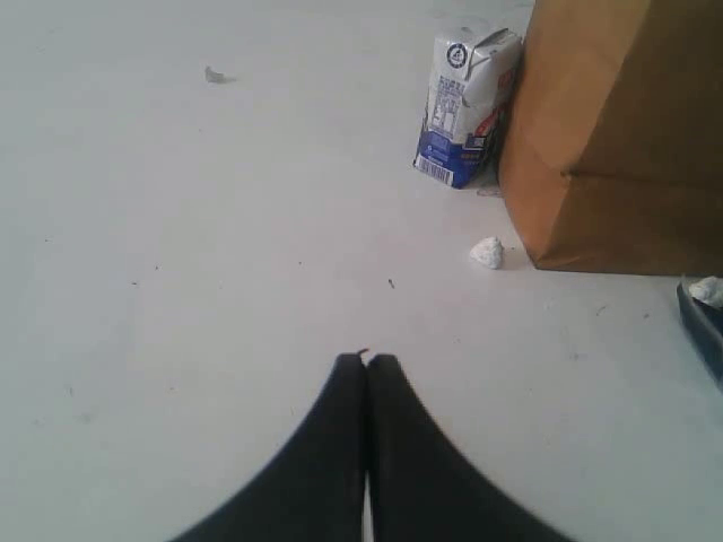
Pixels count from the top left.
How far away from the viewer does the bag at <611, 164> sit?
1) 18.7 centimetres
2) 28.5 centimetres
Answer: 2)
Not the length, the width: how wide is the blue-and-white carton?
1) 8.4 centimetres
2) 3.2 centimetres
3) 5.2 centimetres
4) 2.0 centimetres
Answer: 3)
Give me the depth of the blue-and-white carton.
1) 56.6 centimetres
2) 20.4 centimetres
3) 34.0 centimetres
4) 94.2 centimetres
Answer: 3)
